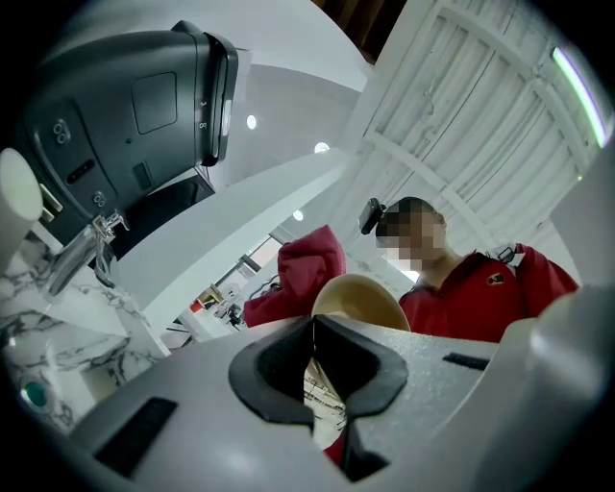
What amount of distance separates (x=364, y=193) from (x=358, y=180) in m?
0.205

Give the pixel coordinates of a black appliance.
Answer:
(144, 105)

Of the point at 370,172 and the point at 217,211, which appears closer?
the point at 217,211

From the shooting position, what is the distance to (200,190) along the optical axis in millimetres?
669

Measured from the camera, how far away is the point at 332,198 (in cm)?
218.1

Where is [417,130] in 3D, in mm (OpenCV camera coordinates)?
(1133, -1204, 1075)

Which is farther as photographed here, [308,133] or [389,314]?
[308,133]

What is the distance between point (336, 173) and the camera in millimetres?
1210

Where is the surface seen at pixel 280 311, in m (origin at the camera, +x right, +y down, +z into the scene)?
(-0.029, 0.066, 0.133)

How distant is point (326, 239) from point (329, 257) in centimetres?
1.8

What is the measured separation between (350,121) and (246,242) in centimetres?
153.8

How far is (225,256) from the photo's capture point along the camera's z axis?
1.724ft

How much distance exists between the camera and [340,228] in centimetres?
248.4

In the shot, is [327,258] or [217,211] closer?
[327,258]

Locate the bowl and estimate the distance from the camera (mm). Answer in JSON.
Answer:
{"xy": [361, 300], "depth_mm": 145}

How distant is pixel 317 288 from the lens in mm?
136

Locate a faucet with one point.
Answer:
[77,257]

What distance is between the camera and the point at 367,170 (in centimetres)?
166.5

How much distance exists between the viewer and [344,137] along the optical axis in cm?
133.6

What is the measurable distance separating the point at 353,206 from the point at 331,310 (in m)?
2.153
